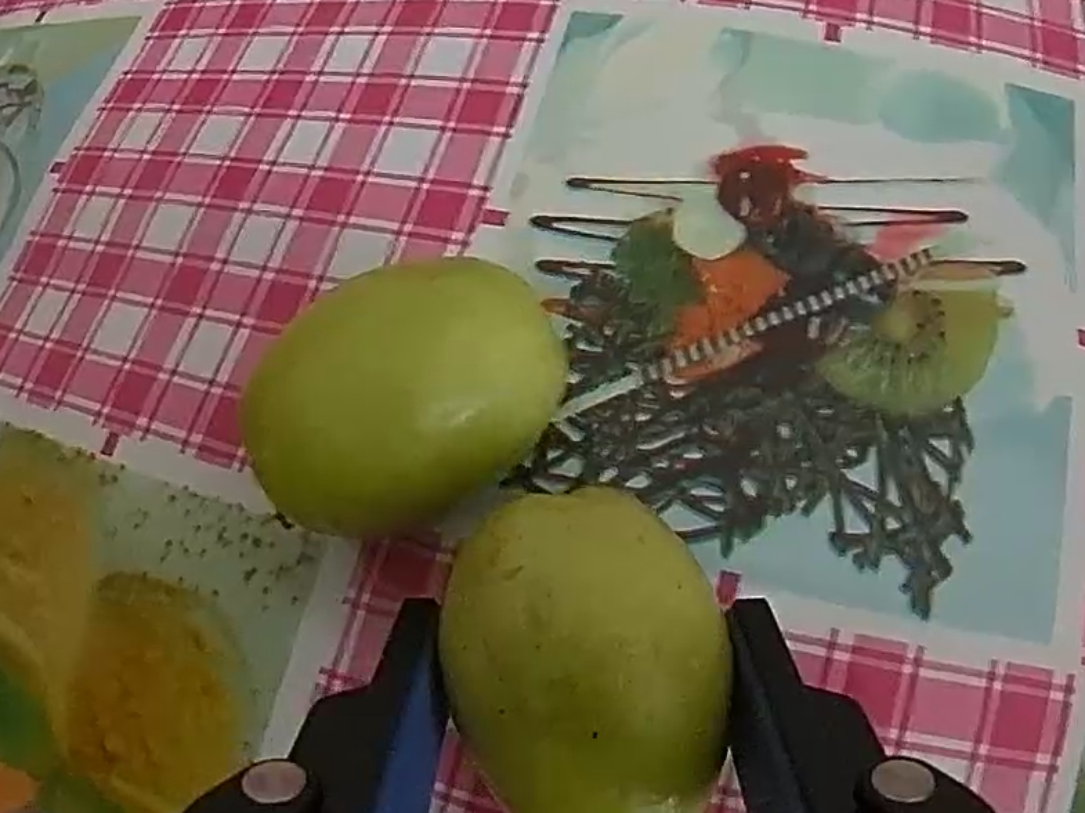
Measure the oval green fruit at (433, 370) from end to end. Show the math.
Real size ≈ 4.9 cm
Endpoints: (261, 485), (539, 301)
Apparent size = √((539 - 261)² + (485 - 301)²) = 333 px
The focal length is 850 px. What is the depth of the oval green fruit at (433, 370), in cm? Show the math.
Depth = focal length × real size / apparent size = 850 × 4.9 / 333 = 12.5 cm
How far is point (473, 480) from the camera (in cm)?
12.1
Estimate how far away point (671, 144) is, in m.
0.164
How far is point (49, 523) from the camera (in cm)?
15.1
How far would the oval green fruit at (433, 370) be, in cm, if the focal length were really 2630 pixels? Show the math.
Depth = focal length × real size / apparent size = 2630 × 4.9 / 333 = 38.7 cm
